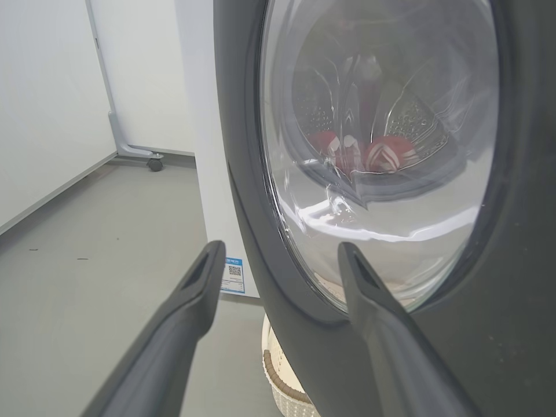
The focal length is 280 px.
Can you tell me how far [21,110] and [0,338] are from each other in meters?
0.61

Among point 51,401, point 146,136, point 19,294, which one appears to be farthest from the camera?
point 146,136

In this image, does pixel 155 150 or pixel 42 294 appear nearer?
pixel 42 294

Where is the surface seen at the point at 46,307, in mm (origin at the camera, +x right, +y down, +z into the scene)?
(-521, 223, 618)

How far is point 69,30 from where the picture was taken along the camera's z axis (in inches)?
35.53

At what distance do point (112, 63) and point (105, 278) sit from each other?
0.80m

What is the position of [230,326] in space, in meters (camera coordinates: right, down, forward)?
(-0.101, 0.255, 0.591)

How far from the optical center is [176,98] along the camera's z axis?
1063mm

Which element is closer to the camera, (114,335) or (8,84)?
(114,335)

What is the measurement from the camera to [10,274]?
69.9cm

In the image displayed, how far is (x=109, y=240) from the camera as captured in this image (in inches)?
32.69

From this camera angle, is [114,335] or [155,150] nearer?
[114,335]

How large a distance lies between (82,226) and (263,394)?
2.499ft

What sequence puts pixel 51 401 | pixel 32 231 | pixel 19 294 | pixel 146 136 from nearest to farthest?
pixel 51 401
pixel 19 294
pixel 32 231
pixel 146 136

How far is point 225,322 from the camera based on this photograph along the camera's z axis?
0.60 metres

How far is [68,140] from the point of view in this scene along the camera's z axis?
962 millimetres

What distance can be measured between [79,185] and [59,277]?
1.715 feet

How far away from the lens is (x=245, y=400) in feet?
1.53

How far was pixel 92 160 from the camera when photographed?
3.550 feet

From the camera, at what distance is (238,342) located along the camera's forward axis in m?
0.56

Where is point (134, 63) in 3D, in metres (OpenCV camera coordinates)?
(-0.511, -0.512, 1.026)

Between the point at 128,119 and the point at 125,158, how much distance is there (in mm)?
171

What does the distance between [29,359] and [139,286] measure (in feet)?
0.78
